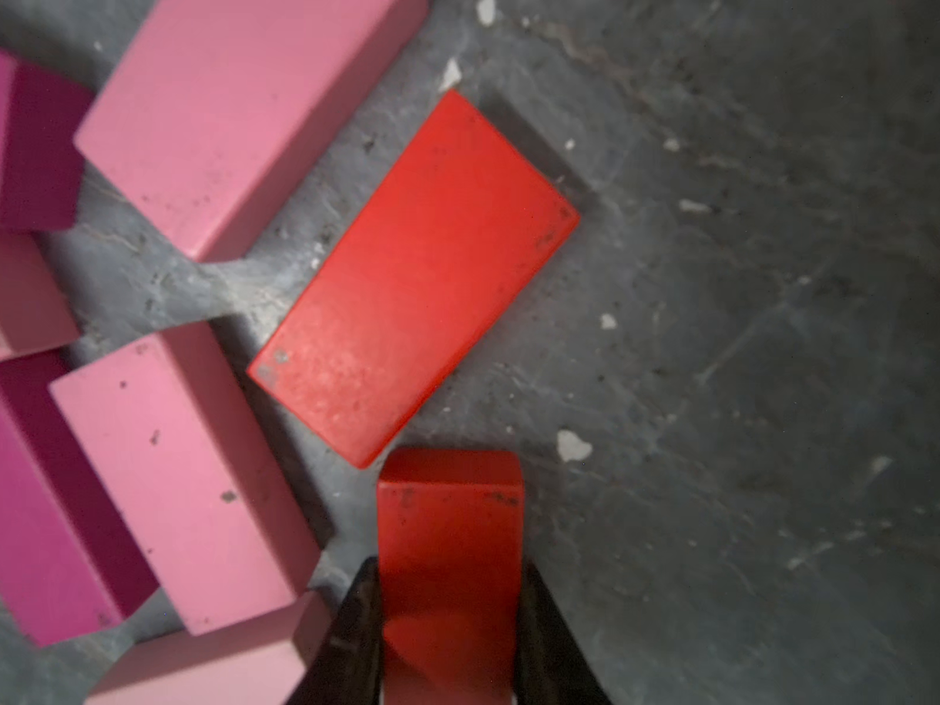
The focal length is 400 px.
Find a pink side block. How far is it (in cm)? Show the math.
Pixel: (153, 407)
Edges: (124, 347), (256, 615)
Size in the image = √((256 − 124)² + (615 − 347)²) = 299 px
Real size ≈ 6.2 cm
Depth = focal length × real size ÷ size in the image = 400 × 6.2 ÷ 299 = 8.3 cm
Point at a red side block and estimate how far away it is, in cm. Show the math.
Pixel: (451, 495)
Edges: (380, 577), (521, 577)
Size in the image = 521 − 380 = 141 px
Real size ≈ 3.0 cm
Depth = focal length × real size ÷ size in the image = 400 × 3.0 ÷ 141 = 8.5 cm
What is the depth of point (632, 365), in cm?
8.7
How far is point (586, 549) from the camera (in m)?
0.10
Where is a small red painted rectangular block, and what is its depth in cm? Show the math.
Pixel: (463, 224)
Edges: (348, 230), (476, 340)
Size in the image = √((476 − 348)² + (340 − 230)²) = 169 px
Real size ≈ 3.0 cm
Depth = focal length × real size ÷ size in the image = 400 × 3.0 ÷ 169 = 7.1 cm
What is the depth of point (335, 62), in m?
0.07
